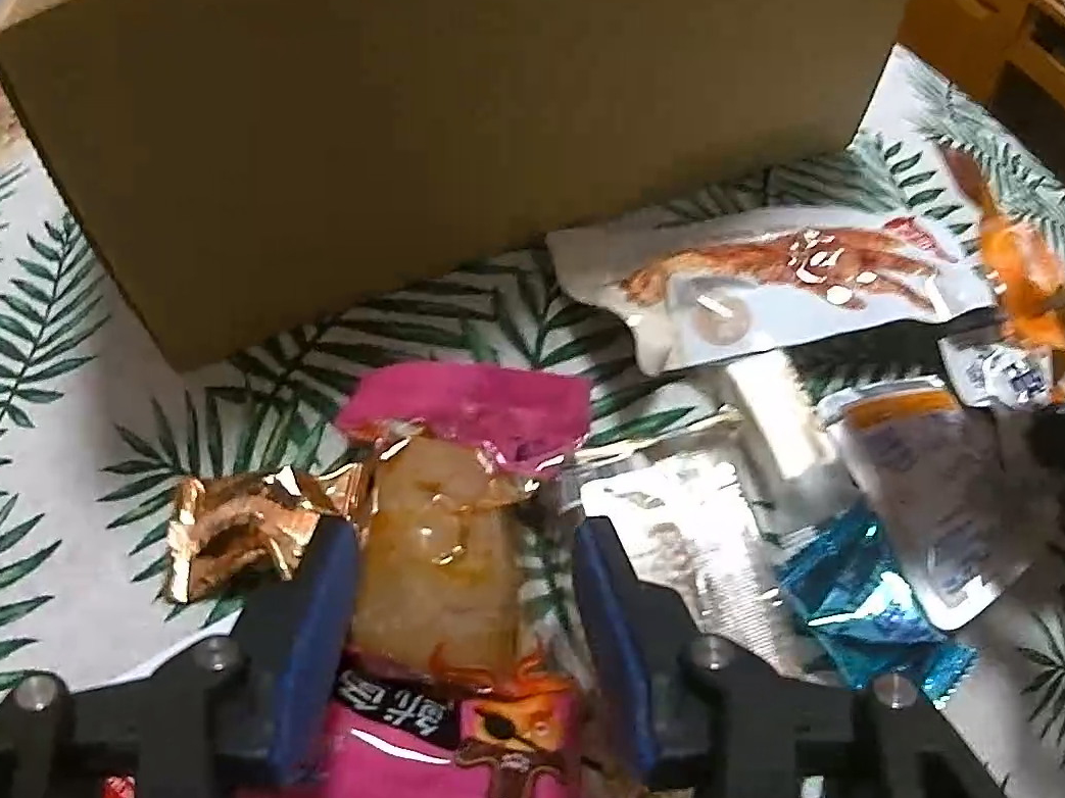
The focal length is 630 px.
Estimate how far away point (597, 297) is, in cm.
18.4
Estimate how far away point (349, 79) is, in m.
0.13
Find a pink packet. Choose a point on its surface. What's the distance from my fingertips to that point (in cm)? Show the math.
Where the fingertips would meet: pixel (469, 534), depth ≈ 13.1 cm
Pink packet: pixel (524, 417), depth ≈ 14.8 cm
Ahead = object depth − fingertip depth = 14.8 − 13.1 = 1.7 cm
Right of the fingertips ≈ 1.3 cm
Down from the fingertips ≈ -2.4 cm
Distance = √(ahead² + right² + down²) = √(1.7² + 1.3² + (-2.4)²) = 3.2 cm
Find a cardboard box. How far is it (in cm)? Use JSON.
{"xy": [308, 67], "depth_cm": 12.4}
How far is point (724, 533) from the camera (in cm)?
13.5
